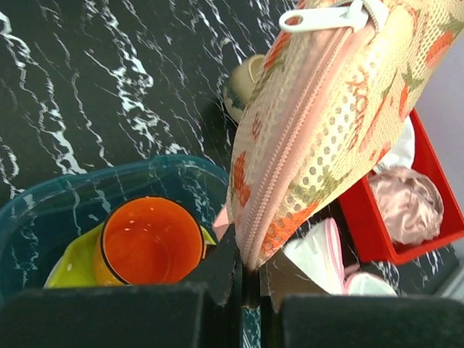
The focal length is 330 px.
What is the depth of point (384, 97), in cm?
9.0
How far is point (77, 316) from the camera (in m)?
0.03
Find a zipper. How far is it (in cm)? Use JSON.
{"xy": [342, 44], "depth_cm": 8.4}
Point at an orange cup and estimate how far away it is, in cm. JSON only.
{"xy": [150, 241], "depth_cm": 35.6}
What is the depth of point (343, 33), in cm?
8.4
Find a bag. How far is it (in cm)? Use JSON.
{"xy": [346, 71], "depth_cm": 8.3}
